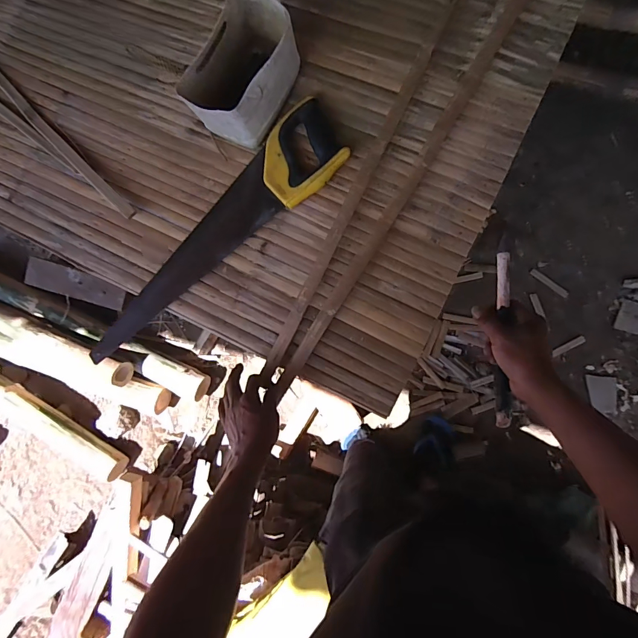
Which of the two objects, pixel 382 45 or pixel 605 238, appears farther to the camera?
pixel 605 238

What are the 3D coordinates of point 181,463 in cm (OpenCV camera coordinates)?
(-50.1, 52.8, 138.2)

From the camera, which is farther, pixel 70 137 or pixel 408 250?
pixel 70 137

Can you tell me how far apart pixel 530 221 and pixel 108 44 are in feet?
4.369

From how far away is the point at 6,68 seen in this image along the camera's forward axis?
82.9cm

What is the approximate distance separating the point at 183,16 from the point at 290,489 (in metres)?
1.304

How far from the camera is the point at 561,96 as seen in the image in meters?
1.270

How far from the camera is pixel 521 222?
4.424 feet

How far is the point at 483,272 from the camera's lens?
4.337 ft

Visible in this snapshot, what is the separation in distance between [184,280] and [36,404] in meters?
1.185

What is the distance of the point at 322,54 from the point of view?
2.282ft

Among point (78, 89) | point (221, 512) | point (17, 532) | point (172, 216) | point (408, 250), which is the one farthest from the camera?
point (17, 532)

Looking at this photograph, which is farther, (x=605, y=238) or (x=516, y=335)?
(x=605, y=238)

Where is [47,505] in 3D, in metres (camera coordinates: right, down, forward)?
(-1.075, 0.740, 1.503)

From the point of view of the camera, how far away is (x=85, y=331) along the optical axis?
1433mm

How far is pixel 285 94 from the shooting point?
25.94 inches

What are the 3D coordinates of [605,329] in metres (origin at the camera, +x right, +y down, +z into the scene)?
(0.964, 0.035, 1.266)

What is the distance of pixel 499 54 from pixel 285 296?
0.540 meters

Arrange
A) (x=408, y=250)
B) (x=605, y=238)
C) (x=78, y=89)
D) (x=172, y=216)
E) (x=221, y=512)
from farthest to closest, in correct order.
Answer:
(x=605, y=238), (x=78, y=89), (x=172, y=216), (x=408, y=250), (x=221, y=512)

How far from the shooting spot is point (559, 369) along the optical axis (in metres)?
1.244

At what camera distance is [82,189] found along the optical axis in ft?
2.413

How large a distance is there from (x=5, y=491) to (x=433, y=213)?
1.893m

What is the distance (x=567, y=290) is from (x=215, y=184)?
1.210 meters
